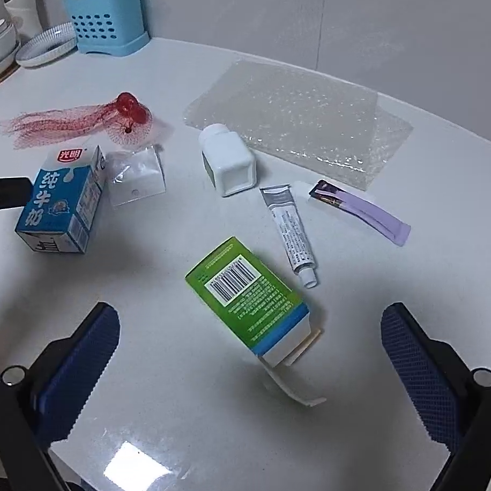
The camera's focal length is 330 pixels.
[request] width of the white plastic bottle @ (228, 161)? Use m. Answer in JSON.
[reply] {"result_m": 0.044}
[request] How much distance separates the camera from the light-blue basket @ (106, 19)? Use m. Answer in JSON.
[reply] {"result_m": 0.457}
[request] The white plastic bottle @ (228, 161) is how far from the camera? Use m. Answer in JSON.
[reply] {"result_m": 0.292}
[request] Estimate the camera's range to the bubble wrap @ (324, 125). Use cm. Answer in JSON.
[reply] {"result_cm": 37.9}
